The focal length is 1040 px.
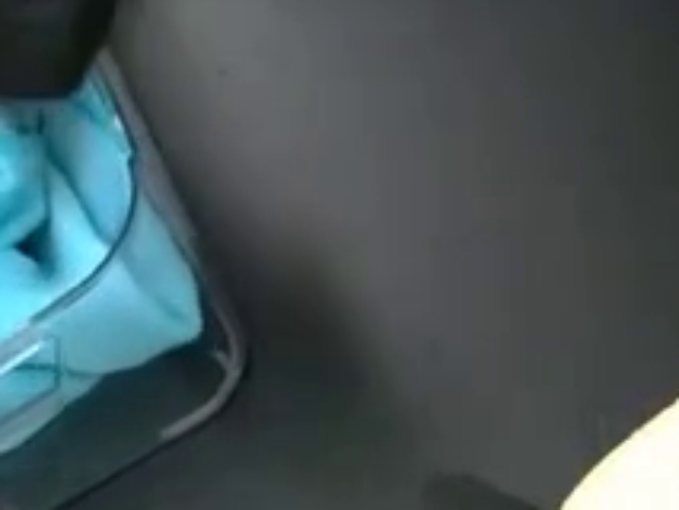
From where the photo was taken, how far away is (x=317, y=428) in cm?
35.7

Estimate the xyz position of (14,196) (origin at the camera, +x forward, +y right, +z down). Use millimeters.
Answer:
(338, -109, -21)

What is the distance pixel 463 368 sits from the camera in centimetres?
35.2

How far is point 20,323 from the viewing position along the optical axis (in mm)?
324

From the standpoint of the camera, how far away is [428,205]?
39.2 cm

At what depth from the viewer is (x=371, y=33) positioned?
44.7 cm

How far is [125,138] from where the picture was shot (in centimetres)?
36.5

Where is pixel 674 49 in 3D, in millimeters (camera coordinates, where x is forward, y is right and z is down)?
(392, 110, -69)

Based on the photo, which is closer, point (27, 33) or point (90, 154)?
point (27, 33)

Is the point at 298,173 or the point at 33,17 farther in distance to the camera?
the point at 298,173

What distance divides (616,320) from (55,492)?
8.13 inches

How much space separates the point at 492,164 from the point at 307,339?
0.297ft

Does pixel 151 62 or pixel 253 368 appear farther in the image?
pixel 151 62

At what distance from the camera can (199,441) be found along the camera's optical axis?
1.215ft

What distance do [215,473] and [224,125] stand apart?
0.522 feet

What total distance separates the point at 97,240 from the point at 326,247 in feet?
0.305

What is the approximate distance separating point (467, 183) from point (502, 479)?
0.114m

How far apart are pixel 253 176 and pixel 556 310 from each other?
13.8cm

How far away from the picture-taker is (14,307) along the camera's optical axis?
0.334 meters

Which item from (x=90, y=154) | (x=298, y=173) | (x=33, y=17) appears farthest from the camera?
(x=298, y=173)

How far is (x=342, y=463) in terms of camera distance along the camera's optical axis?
0.347 metres

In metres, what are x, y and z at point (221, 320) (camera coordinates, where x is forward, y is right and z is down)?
(0.389, -0.045, 0.025)

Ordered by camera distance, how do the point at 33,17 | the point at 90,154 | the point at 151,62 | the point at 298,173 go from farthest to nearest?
the point at 151,62
the point at 298,173
the point at 90,154
the point at 33,17
